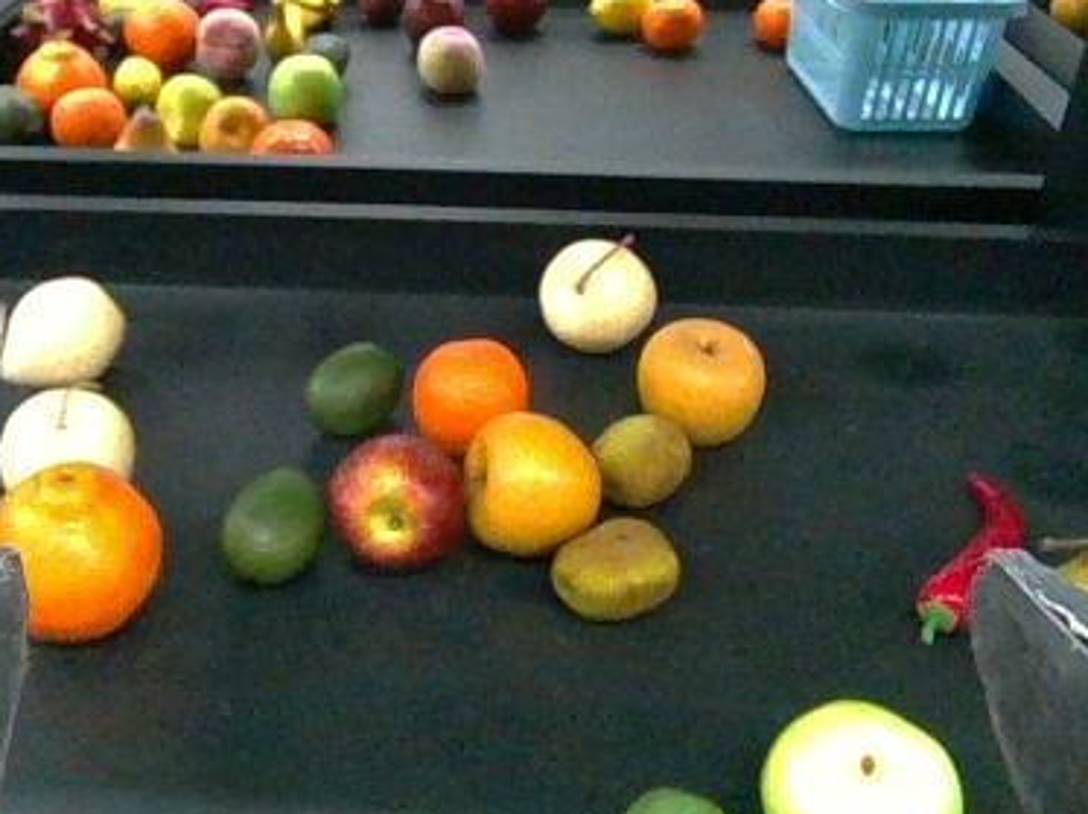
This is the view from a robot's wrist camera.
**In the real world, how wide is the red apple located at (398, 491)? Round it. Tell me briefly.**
Something like 8 cm.

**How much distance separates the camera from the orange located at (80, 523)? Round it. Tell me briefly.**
62 cm from the camera.

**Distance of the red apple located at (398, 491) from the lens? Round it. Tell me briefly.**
About 69 cm from the camera.

